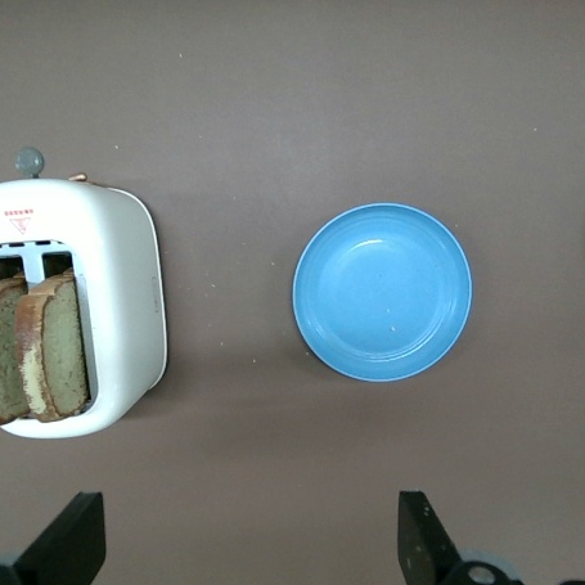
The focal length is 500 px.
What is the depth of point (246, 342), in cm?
57.8
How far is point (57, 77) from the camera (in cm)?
53.4
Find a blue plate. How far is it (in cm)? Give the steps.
Position in the image: (381, 295)
Edges: (293, 292), (471, 292)
Size in pixels = 471 - 293 = 178 px
Real size ≈ 19.7 cm
Depth = focal length × real size / size in pixels = 500 × 19.7 / 178 = 55.3 cm
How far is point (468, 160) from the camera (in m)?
0.551
